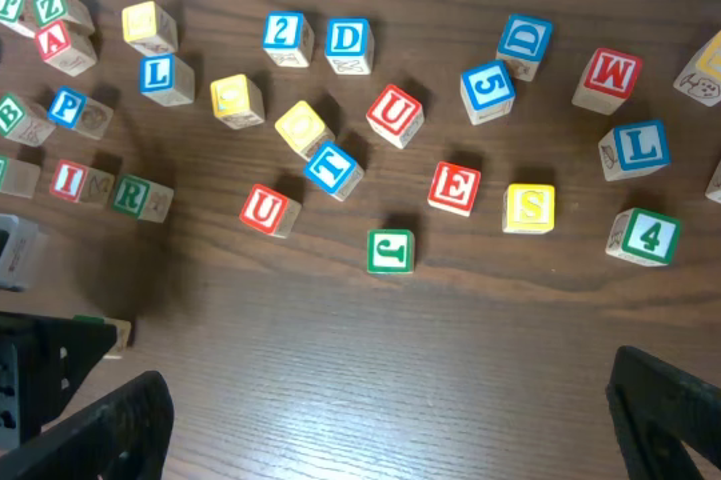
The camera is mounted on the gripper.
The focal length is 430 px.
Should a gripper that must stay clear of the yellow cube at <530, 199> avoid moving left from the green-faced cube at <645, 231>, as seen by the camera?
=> yes
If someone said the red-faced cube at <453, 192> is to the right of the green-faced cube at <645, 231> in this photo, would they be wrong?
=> yes
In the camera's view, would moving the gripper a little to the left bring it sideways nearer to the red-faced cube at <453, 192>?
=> no
